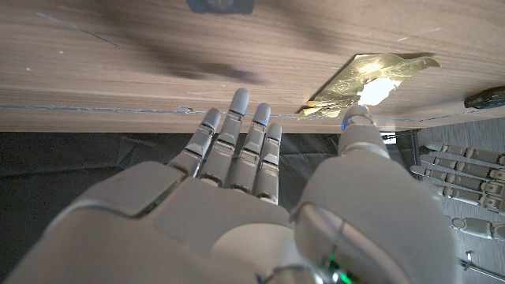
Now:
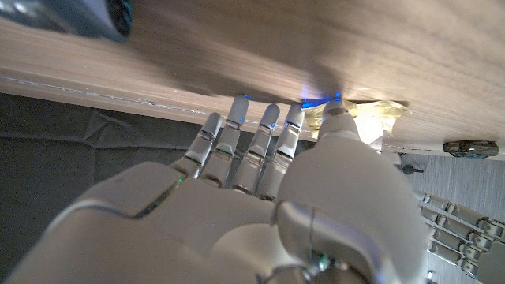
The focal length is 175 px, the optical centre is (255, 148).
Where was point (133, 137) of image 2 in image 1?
[161, 155]
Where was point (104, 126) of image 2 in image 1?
[133, 149]
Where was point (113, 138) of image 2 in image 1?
[143, 158]
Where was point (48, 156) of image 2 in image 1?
[88, 184]
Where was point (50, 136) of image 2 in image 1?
[88, 165]
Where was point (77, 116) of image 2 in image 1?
[110, 143]
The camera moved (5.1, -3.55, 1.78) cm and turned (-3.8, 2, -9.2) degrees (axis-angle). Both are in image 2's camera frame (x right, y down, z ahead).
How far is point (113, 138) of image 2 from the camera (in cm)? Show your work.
In image 1: (143, 158)
Lens distortion: small
Corrected for the turn = (143, 158) rotated by (3.8, -2, 9.2) degrees = (135, 128)
Parallax in x = 135 - 113 = 22 px
Pixels from centre = 135 - 255 = -120 px
Depth = (focal length * move right - pixels from centre * move ahead) / parallax = (175 * 5.1 - (-120) * 1.78) / 22 = (892.5 - (-213.6)) / 22 = 1106.1 / 22 = 50.3 cm
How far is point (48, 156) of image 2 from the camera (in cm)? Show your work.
In image 1: (88, 184)
Lens distortion: small
Corrected for the turn = (88, 184) rotated by (3.8, -2, 9.2) degrees = (74, 145)
Parallax in x = 74 - 48 = 26 px
Pixels from centre = 74 - 255 = -181 px
Depth = (focal length * move right - pixels from centre * move ahead) / parallax = (175 * 5.1 - (-181) * 1.78) / 26 = (892.5 - (-322.18)) / 26 = 1214.68 / 26 = 46.7 cm
